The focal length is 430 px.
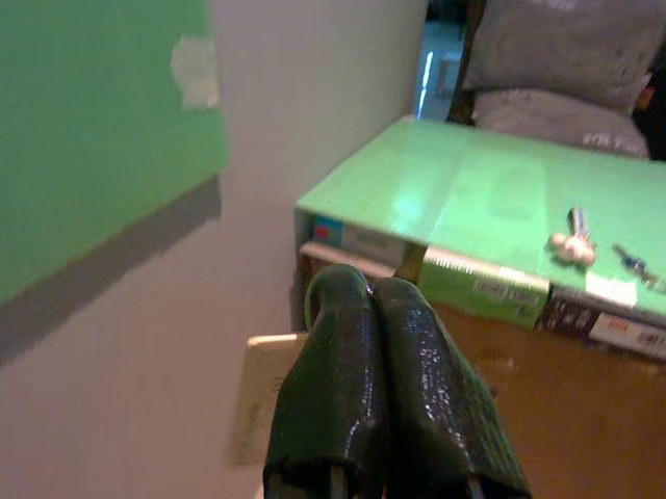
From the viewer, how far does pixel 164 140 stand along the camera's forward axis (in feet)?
0.941

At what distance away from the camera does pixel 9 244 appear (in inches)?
8.44

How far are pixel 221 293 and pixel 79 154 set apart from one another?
22.7 cm

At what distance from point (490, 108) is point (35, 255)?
100.7cm

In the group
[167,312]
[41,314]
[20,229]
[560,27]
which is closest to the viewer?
[20,229]

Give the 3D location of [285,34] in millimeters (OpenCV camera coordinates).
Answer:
(-50, -212, 407)

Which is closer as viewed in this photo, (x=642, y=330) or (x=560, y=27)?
(x=642, y=330)

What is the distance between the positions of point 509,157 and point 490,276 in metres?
0.394

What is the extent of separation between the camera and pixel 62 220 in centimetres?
23.7

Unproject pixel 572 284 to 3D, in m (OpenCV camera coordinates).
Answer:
(0.241, 0.032, 0.431)

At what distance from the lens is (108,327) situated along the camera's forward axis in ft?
1.016

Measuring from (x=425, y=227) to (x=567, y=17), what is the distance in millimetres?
757

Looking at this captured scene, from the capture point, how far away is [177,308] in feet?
1.241

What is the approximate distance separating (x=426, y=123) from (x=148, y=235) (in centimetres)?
66.3

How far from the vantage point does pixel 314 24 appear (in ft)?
1.476

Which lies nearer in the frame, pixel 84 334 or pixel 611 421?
pixel 84 334

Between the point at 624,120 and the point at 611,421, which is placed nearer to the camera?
the point at 611,421

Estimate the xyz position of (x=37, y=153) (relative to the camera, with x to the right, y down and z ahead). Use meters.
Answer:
(-0.153, -0.051, 0.214)

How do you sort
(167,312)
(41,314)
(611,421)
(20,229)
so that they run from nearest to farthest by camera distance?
(20,229) < (41,314) < (167,312) < (611,421)

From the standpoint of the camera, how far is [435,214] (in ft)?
1.744

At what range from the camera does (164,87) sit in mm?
273

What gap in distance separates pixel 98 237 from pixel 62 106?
81mm

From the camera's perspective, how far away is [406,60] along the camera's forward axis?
81.5 cm
